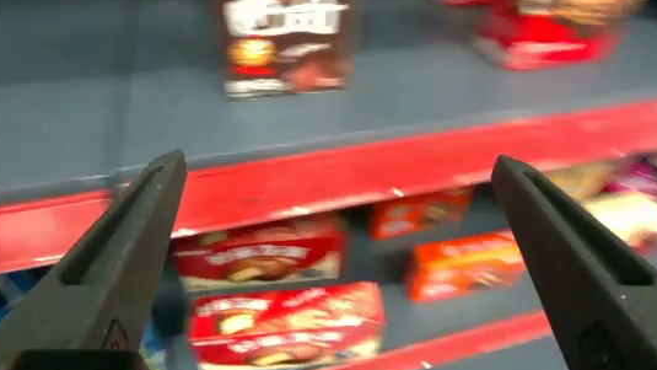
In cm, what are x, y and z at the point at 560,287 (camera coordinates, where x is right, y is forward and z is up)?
(5.2, 9.2, -2.3)

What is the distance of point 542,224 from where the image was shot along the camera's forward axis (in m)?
0.100

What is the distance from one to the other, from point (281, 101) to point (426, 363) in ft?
1.641

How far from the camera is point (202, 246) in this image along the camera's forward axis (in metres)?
0.575

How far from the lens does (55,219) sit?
0.767 ft

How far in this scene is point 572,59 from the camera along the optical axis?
1.183ft

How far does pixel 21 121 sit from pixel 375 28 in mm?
314

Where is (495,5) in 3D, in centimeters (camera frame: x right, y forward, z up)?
(14.5, 34.9, 15.6)

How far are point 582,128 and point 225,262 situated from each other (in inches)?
18.95

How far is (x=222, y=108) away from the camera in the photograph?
0.292 meters

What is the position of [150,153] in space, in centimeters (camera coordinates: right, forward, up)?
(-11.6, 25.4, 2.1)

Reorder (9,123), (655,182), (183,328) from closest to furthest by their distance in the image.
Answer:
(9,123) < (183,328) < (655,182)

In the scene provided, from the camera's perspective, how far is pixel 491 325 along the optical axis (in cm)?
63.2

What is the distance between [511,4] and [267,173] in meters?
0.245

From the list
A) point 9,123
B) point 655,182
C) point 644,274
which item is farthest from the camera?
point 655,182

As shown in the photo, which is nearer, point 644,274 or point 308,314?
point 644,274

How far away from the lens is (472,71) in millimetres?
351

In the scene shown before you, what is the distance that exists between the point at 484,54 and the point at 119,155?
1.054 feet

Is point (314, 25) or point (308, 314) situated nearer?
point (314, 25)

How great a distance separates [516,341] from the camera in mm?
641

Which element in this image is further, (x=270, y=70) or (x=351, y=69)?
(x=351, y=69)

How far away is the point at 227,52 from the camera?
267 millimetres

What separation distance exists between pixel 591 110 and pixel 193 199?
1.030ft
